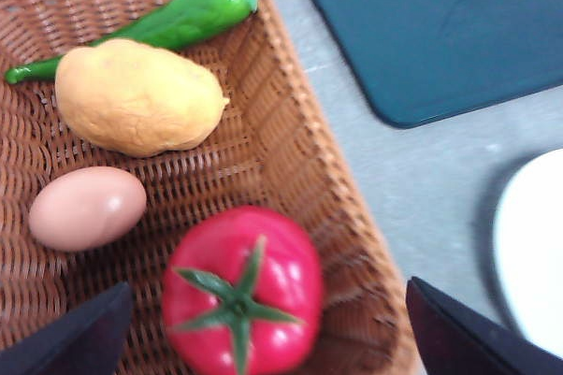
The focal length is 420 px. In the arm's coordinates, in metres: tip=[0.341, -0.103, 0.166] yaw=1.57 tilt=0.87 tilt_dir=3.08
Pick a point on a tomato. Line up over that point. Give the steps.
Tomato: at (242, 295)
Going straight down, the gripper lands at: (263, 334)
Error right in the image ≈ -0.010 m
Error up in the image ≈ 0.014 m
Image right, in the arm's axes = (cos(yaw), sin(yaw)) = (cos(1.57), sin(1.57)) = (0.001, 1.000)
Image up, in the arm's axes = (-sin(yaw), cos(yaw)) = (-1.000, 0.001)
Move = error right × image right + error up × image up = -0.010 × (0.001, 1.000) + 0.014 × (-1.000, 0.001) = (-0.014, -0.010) m
New position = tip + move = (0.341, -0.103) + (-0.014, -0.010) = (0.327, -0.113) m
Distance to move = √((-0.014)² + (-0.010)²) = 0.017 m
Lined up before the move (within 0.02 m)? 0.017 < 0.02, so yes
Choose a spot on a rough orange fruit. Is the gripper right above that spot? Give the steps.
Rough orange fruit: at (139, 97)
Going straight down, the gripper lands at: (263, 334)
Error right in the image ≈ -0.068 m
Error up in the image ≈ 0.122 m
Image right, in the arm's axes = (cos(yaw), sin(yaw)) = (cos(1.57), sin(1.57)) = (0.001, 1.000)
Image up, in the arm's axes = (-sin(yaw), cos(yaw)) = (-1.000, 0.001)
Move = error right × image right + error up × image up = -0.068 × (0.001, 1.000) + 0.122 × (-1.000, 0.001) = (-0.122, -0.068) m
New position = tip + move = (0.341, -0.103) + (-0.122, -0.068) = (0.219, -0.171) m
Distance to move = √((-0.122)² + (-0.068)²) = 0.140 m
Lined up (within 0.02 m)? 0.140 ≥ 0.02, so no
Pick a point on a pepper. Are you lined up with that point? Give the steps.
Pepper: at (170, 21)
Going straight down, the gripper lands at: (263, 334)
Error right in the image ≈ -0.060 m
Error up in the image ≈ 0.194 m
Image right, in the arm's axes = (cos(yaw), sin(yaw)) = (cos(1.57), sin(1.57)) = (0.001, 1.000)
Image up, in the arm's axes = (-sin(yaw), cos(yaw)) = (-1.000, 0.001)
Move = error right × image right + error up × image up = -0.060 × (0.001, 1.000) + 0.194 × (-1.000, 0.001) = (-0.194, -0.060) m
New position = tip + move = (0.341, -0.103) + (-0.194, -0.060) = (0.147, -0.163) m
Distance to move = √((-0.194)² + (-0.060)²) = 0.203 m
Lined up (within 0.02 m)? 0.203 ≥ 0.02, so no
